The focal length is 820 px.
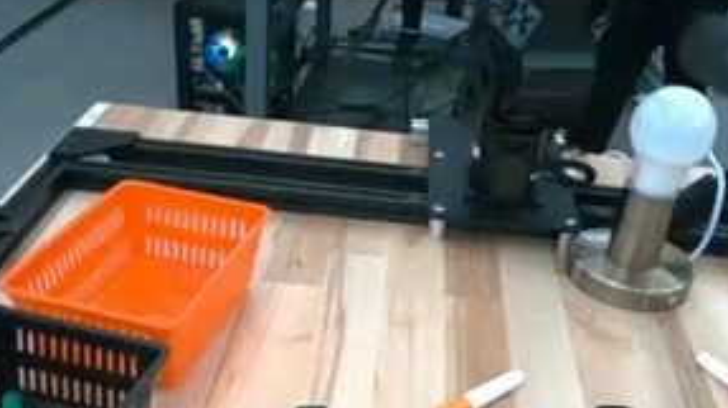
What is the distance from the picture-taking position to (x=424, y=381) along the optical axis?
50.4cm

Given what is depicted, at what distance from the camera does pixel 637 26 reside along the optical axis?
0.620 metres

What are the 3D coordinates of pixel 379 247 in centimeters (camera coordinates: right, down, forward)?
(1.3, 3.5, 64.8)

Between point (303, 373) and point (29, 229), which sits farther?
point (29, 229)

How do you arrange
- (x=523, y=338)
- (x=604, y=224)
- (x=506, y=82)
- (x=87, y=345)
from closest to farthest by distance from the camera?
(x=87, y=345) → (x=523, y=338) → (x=506, y=82) → (x=604, y=224)

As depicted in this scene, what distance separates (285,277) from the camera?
1.960 ft

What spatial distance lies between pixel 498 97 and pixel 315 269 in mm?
189

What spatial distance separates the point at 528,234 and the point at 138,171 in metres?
0.331

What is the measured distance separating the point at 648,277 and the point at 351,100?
206.4 cm

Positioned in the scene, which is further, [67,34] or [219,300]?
[67,34]

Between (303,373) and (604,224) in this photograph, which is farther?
(604,224)

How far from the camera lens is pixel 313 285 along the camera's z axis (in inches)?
23.34

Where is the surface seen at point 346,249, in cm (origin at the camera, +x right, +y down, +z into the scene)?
(-1.3, 3.7, 64.0)

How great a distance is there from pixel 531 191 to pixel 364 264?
0.159 metres

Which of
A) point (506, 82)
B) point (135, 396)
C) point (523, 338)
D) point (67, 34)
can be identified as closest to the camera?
point (135, 396)

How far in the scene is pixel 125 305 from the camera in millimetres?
560

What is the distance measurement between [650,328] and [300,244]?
0.882ft

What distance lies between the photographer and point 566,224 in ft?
2.156

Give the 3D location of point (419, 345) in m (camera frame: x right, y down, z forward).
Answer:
(0.037, 0.094, 0.536)

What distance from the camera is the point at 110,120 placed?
81.3cm

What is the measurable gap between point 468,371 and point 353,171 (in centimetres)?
26.2

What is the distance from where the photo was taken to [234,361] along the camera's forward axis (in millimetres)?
510

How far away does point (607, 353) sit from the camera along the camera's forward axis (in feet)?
1.785
